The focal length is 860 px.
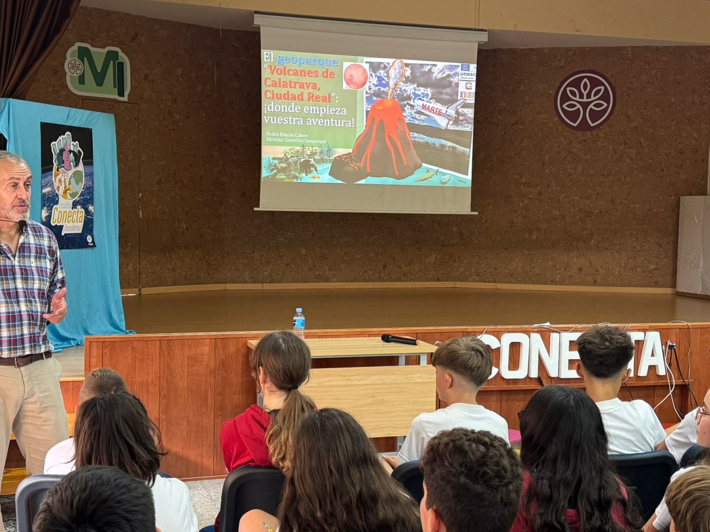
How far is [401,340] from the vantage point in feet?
15.9

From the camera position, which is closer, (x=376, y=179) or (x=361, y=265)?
(x=376, y=179)

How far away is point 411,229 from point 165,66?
360 centimetres

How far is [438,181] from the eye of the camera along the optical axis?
927cm

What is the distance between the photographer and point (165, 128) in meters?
9.42

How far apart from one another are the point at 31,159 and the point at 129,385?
2.00 metres

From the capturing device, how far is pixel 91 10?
28.1 feet

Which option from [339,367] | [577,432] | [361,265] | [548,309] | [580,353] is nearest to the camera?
[577,432]

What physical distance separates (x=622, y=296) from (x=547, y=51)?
10.3 ft

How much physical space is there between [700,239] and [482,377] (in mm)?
8256

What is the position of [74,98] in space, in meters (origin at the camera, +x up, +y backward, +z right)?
(1.65, -8.58, -2.77)

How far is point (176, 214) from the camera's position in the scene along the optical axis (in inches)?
381

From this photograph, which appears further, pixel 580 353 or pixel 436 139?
pixel 436 139

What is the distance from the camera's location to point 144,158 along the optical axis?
9.25m

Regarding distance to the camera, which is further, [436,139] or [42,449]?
[436,139]

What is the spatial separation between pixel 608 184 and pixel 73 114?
6.89 meters

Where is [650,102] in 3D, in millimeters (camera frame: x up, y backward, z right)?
(1990, -10574, 3612)

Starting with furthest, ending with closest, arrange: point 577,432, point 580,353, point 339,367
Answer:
point 339,367 → point 580,353 → point 577,432

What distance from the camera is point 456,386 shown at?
2871 mm

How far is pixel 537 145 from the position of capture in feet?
35.2

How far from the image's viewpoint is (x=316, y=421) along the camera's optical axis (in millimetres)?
1829

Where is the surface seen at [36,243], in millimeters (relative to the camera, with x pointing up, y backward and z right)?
(81, -3145, -1155)

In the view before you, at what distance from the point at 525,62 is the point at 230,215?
405 centimetres
